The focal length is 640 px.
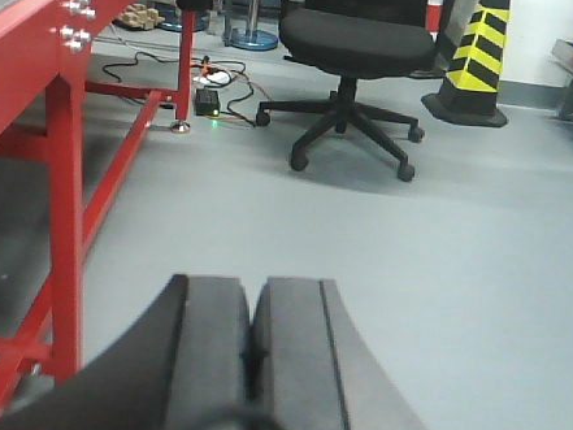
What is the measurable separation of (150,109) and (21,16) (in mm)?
1569

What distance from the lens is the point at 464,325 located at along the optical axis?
5.419 ft

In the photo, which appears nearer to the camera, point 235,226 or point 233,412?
point 233,412

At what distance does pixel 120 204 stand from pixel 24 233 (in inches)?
12.31

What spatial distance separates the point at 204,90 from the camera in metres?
2.733

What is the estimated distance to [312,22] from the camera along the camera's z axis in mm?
2219

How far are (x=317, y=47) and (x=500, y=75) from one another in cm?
144.7

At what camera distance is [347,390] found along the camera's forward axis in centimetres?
9.1

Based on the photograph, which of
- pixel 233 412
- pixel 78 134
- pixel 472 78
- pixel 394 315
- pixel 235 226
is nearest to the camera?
pixel 233 412

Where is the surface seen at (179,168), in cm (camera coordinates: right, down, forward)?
(-35.7, -15.9, 218.3)

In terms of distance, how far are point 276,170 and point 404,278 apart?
0.675m

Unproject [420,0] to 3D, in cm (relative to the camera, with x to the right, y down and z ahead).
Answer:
(49.2, -78.9, 241.1)

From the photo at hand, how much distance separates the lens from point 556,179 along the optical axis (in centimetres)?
255.9

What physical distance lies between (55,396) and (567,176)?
277.2 cm

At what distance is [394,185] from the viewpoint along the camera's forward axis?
2311 mm

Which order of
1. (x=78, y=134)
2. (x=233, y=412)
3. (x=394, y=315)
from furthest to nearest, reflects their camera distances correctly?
(x=394, y=315)
(x=78, y=134)
(x=233, y=412)

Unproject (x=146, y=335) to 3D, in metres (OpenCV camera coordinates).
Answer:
(-0.022, 0.019, 0.101)

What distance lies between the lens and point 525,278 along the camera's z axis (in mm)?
1891

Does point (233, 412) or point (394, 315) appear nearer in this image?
point (233, 412)

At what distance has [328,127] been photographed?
7.828ft

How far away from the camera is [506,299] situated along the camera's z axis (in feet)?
5.854

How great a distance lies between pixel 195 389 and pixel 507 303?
1.788 m

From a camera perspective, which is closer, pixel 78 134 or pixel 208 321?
pixel 208 321
